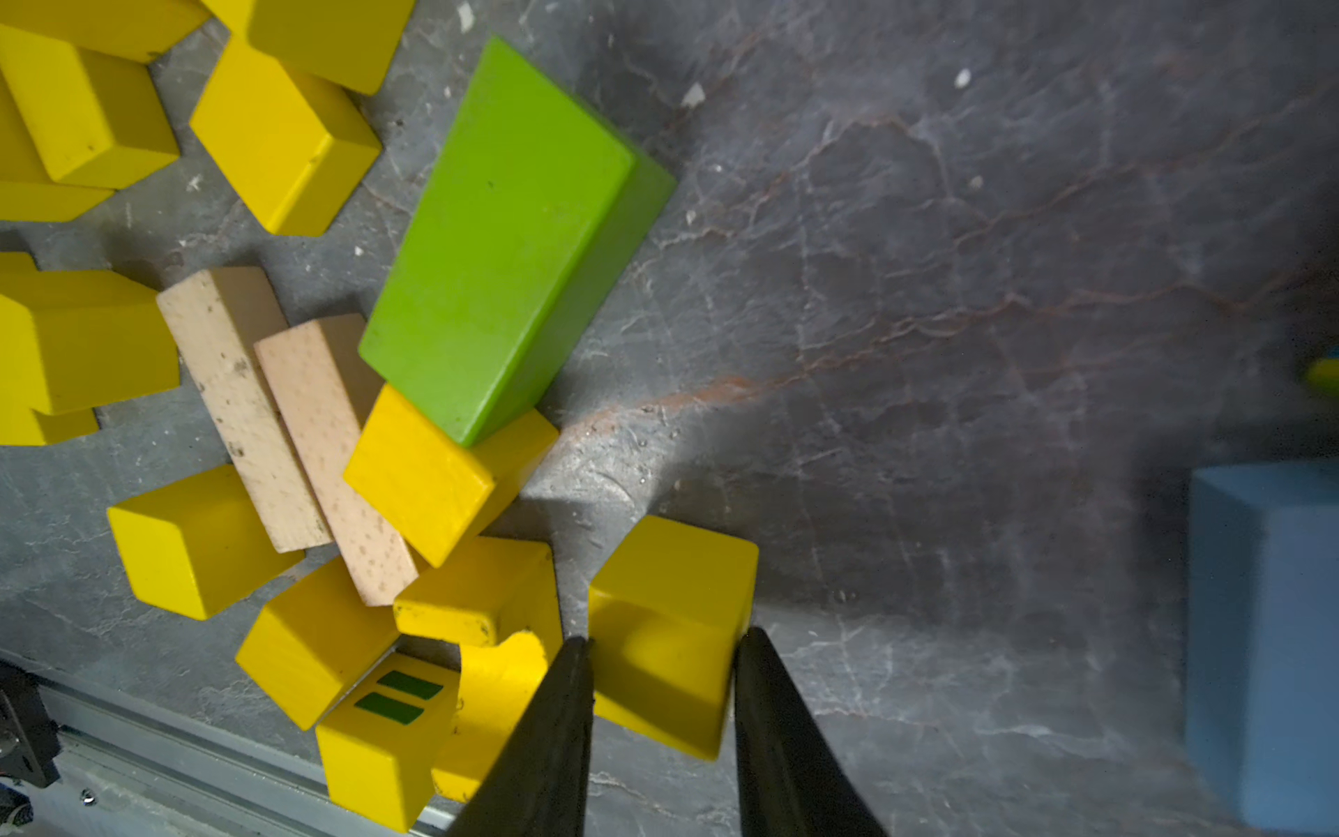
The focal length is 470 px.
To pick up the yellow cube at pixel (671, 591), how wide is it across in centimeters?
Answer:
2.8
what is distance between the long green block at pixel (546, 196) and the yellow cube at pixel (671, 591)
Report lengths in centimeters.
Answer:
7.1
